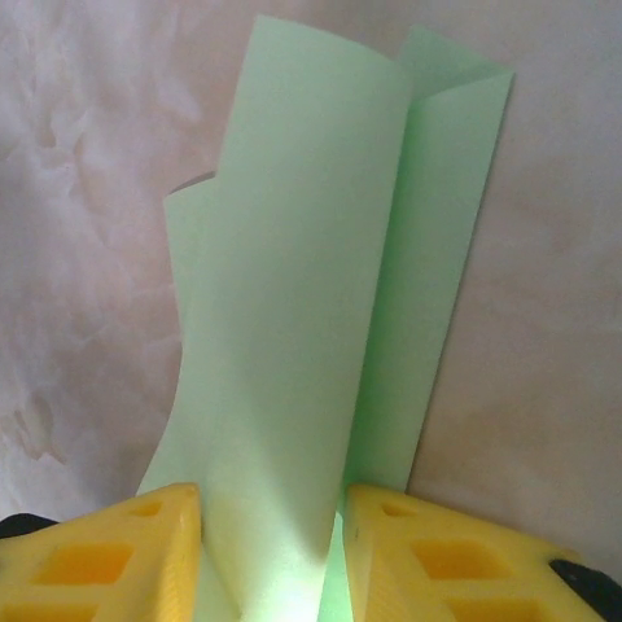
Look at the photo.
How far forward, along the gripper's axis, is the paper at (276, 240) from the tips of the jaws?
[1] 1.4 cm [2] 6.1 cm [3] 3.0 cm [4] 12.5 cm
1
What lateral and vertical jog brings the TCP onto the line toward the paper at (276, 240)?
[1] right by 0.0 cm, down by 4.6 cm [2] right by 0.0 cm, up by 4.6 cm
2
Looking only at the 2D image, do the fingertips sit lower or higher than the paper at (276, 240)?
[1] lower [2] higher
1
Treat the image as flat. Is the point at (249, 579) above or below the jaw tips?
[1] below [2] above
1
